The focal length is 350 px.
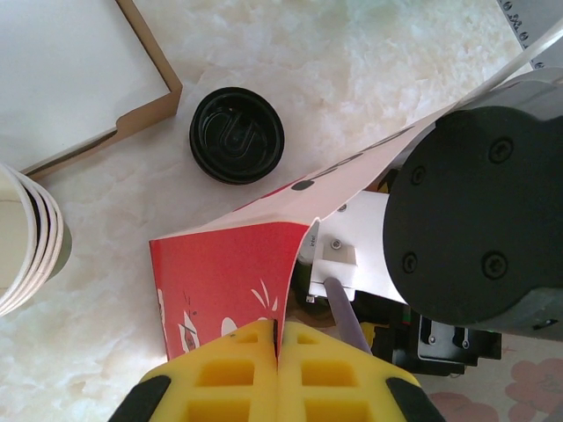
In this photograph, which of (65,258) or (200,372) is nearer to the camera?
(200,372)

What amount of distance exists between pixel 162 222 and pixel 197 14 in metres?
0.221

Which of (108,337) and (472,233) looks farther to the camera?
(108,337)

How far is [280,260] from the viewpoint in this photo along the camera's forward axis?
0.282 feet

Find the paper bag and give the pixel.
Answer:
(221, 281)

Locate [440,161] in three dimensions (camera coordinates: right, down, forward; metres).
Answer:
(0.046, -0.015, 0.096)

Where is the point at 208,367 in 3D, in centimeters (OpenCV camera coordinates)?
(-1.4, 3.1, 7.0)

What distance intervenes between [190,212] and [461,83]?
418 millimetres

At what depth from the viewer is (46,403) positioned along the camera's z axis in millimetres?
276

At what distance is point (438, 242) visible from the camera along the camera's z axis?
3.62 inches

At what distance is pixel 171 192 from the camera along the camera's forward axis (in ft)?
1.081

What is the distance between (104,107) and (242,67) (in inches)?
5.96

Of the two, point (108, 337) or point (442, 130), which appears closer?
point (442, 130)

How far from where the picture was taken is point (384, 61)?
440 mm

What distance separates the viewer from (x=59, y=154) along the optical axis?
27.3cm

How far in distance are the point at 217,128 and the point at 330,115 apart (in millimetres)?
143

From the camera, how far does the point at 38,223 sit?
0.160 m

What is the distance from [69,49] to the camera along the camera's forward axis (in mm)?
284
